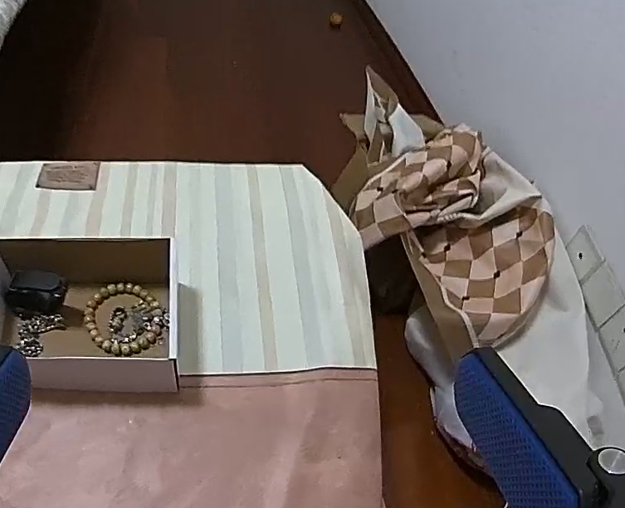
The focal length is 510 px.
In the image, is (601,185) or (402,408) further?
(402,408)

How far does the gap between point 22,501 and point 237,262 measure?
31.7cm

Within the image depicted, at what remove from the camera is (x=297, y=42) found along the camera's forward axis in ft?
5.473

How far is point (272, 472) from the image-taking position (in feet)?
1.326

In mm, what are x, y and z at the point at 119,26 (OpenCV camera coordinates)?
(-668, -799, 1586)

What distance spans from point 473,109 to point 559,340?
0.629 m

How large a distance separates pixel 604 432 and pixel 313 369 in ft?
2.114

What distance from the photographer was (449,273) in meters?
0.883

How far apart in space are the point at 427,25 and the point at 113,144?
94.6cm

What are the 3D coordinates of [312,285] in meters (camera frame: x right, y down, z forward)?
(0.000, 0.033, 0.525)

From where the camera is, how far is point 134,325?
0.459 metres

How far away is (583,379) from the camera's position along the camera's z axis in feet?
2.509

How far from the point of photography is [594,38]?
2.457 ft

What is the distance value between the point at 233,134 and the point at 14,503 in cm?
112.9

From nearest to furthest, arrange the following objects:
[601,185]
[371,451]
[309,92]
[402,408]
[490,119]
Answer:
[371,451] → [601,185] → [402,408] → [490,119] → [309,92]

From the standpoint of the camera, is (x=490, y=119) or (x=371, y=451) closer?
(x=371, y=451)

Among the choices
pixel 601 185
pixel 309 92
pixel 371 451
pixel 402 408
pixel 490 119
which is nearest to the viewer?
pixel 371 451

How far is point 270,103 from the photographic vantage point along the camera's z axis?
4.691 feet

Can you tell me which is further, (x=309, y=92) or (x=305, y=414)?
(x=309, y=92)

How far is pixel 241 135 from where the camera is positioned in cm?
132.9

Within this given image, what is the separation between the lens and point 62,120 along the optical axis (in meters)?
1.258

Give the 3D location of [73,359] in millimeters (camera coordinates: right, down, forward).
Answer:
(-180, 85, 358)

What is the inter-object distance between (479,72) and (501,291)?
590 millimetres
